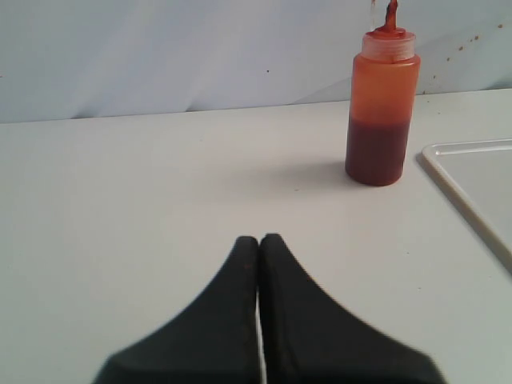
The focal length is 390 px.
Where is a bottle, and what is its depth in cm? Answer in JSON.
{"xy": [382, 112], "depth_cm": 42.2}
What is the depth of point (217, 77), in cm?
65.1
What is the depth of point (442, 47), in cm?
66.6
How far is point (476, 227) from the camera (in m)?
0.392
